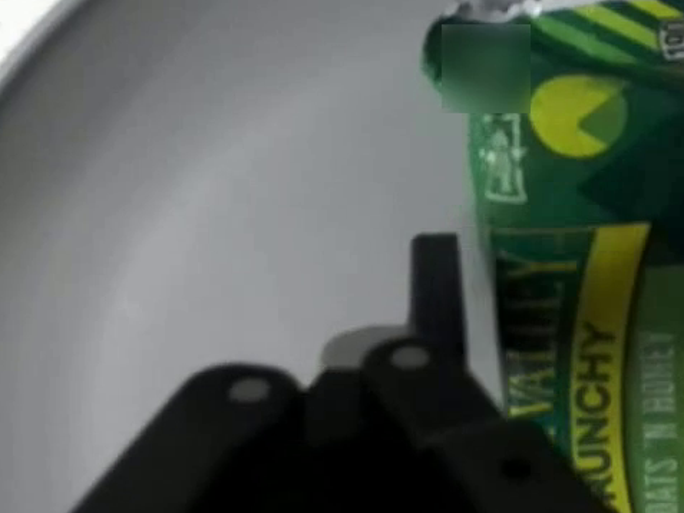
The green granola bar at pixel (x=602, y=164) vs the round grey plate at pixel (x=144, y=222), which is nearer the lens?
The green granola bar
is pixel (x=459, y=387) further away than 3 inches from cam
Yes
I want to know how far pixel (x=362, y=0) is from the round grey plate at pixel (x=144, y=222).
58 millimetres
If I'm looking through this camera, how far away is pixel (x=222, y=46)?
177 millimetres
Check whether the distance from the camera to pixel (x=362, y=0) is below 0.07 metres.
No
